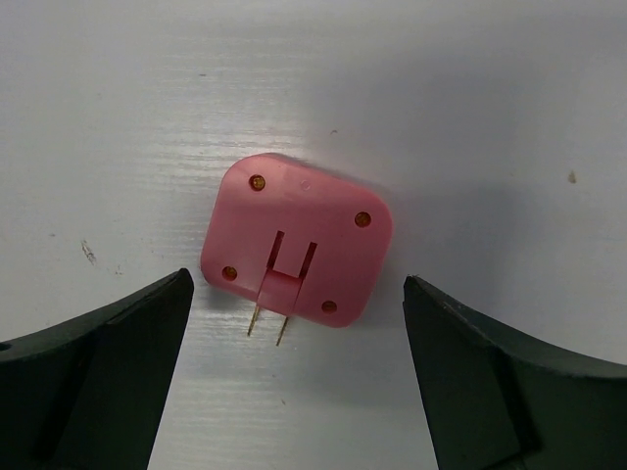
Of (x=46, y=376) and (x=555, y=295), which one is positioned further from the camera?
(x=555, y=295)

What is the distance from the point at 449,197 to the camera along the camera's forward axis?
14.8 cm

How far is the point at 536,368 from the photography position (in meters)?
0.07

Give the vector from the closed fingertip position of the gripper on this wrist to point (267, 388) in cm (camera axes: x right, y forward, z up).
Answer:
(-1.4, 2.3, -5.0)

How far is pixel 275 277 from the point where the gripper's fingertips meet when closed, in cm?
0.9

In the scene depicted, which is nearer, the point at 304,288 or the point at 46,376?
the point at 46,376

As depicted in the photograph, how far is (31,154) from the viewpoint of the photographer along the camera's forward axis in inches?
6.00

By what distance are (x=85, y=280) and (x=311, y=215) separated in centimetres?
10.5

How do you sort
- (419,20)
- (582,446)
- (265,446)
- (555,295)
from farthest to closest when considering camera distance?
(265,446) → (555,295) → (419,20) → (582,446)

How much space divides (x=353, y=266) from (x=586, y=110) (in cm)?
10.2

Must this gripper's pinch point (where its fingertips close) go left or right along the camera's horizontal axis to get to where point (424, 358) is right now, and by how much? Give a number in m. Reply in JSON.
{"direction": "right", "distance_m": 0.042}

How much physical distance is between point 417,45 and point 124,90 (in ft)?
0.36

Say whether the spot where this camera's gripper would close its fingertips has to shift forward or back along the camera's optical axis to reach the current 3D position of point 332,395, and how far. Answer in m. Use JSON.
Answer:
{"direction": "forward", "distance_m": 0.022}

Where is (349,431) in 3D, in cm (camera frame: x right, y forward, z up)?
(1.7, 17.5, -8.9)

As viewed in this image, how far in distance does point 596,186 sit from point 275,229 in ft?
0.40

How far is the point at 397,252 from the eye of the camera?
15.4cm

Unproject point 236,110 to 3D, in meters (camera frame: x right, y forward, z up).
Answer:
(-0.028, 0.144, 0.048)

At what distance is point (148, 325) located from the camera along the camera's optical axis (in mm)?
112

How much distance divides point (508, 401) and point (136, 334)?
3.58 inches

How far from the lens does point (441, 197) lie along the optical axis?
14.8 centimetres

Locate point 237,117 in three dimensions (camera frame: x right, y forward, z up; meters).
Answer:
(-0.028, 0.145, 0.045)

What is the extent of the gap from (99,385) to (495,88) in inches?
6.02

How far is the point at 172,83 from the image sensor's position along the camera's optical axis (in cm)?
14.3

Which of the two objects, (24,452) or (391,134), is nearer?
(24,452)

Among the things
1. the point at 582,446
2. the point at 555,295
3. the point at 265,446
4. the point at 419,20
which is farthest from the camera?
the point at 265,446

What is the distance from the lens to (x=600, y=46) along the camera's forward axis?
0.13 metres

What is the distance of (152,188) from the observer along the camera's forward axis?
0.15 meters
